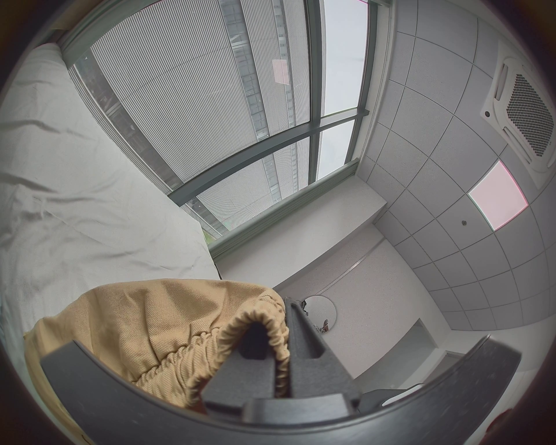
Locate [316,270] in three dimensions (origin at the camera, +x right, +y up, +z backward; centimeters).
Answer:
(69.7, -86.0, -262.4)

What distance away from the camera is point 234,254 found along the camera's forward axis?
2165 mm

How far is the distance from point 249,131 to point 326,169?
148.9 centimetres

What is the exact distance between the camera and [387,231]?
2617 millimetres

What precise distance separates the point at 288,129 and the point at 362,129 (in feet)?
4.35

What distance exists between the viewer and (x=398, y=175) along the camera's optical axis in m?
1.79

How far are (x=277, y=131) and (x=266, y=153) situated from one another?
295 millimetres

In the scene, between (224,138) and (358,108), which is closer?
(224,138)

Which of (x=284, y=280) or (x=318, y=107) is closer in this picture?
(x=318, y=107)

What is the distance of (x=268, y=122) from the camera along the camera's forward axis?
1265mm

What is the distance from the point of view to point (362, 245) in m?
2.73

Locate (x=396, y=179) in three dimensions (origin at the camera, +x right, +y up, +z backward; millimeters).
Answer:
(1794, 655, -1851)

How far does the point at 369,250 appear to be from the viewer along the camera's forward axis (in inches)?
105.19

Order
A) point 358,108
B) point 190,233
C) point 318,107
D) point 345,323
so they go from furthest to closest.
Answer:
point 345,323 → point 358,108 → point 318,107 → point 190,233

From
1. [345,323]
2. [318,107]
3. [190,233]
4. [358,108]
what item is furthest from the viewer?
[345,323]

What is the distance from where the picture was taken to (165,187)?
3.730 feet

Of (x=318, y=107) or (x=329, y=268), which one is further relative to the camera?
(x=329, y=268)

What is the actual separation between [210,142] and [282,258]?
1658 millimetres

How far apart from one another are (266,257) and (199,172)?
4.601 ft

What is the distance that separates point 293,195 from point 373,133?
1.53 m

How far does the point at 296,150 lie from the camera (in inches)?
65.40

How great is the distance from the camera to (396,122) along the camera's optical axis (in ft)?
4.46

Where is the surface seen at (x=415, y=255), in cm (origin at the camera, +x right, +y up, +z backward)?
(259.2, -62.3, -218.1)
